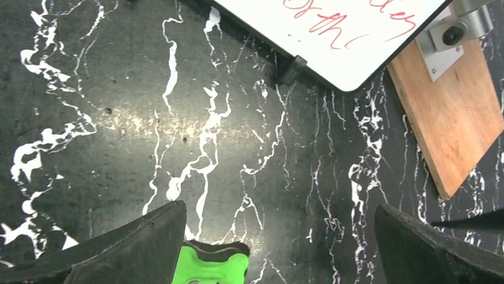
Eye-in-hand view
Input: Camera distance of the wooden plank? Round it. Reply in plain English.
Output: Around 19 inches.
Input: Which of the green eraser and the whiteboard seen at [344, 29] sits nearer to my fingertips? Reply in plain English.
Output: It's the green eraser that's closer.
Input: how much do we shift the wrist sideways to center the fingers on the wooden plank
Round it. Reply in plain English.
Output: My estimate is 10 inches to the right.
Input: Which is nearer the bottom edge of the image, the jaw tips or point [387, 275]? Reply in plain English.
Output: Point [387, 275] is nearer the bottom of the image than the jaw tips.
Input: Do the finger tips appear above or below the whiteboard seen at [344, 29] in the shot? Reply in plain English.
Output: In the shot, the finger tips are below the whiteboard seen at [344, 29].
